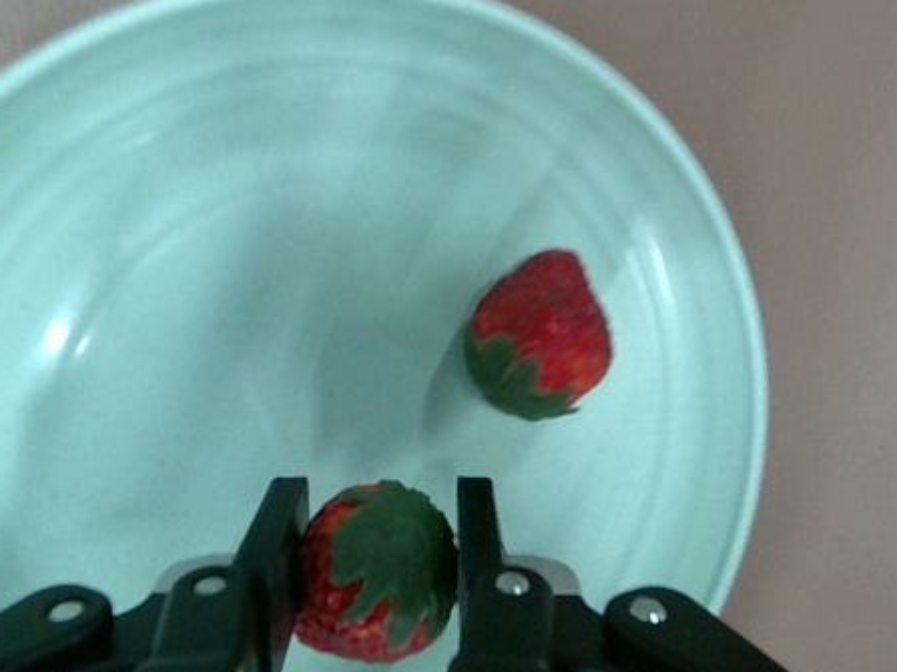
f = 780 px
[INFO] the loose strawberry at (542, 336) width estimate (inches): 1.3
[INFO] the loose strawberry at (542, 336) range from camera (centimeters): 16.2
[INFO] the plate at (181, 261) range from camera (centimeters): 16.3
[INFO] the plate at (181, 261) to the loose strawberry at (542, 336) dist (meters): 0.077
